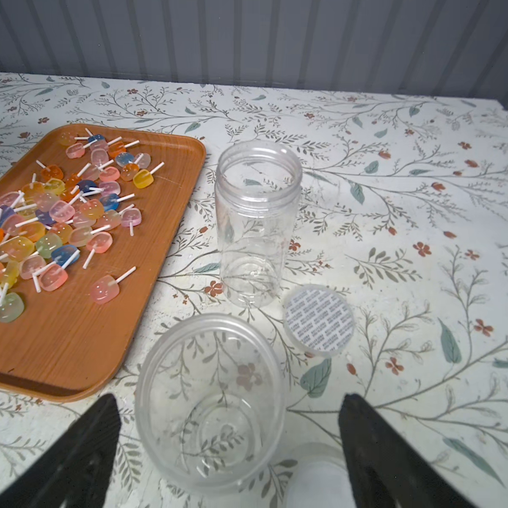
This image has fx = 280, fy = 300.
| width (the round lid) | 5.6 cm |
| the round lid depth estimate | 22.4 cm |
